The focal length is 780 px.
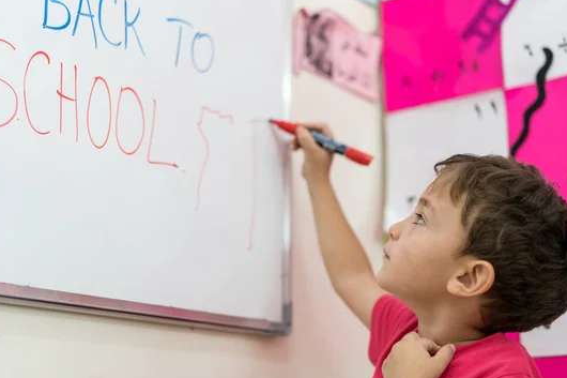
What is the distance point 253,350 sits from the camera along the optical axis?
3.68 ft

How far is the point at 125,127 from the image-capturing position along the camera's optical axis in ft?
3.17

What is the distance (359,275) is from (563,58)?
46 cm

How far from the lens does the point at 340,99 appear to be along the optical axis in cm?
138

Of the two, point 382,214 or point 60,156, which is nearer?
point 60,156

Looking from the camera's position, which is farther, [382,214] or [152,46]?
[382,214]

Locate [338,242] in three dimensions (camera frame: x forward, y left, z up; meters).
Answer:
(1.16, -0.08, -0.08)

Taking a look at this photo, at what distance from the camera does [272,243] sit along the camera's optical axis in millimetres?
1165

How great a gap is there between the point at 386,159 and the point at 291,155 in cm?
24

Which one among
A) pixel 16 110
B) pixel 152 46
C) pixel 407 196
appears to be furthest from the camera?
pixel 407 196

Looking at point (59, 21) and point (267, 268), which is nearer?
point (59, 21)

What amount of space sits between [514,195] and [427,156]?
454mm

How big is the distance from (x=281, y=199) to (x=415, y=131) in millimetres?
317

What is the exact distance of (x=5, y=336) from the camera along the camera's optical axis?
833 mm

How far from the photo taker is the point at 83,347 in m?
0.90

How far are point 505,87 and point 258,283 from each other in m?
0.52

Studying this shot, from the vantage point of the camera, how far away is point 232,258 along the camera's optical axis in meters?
1.09

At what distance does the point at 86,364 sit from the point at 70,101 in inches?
12.1

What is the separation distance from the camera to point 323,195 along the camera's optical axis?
119 centimetres

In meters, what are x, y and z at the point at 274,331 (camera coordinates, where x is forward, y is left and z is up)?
(1.14, 0.01, -0.21)

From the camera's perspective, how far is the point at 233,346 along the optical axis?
1.09 m

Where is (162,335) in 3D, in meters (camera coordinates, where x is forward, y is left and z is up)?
(0.99, 0.16, -0.19)

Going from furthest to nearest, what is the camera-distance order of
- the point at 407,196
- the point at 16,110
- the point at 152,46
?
the point at 407,196 > the point at 152,46 > the point at 16,110
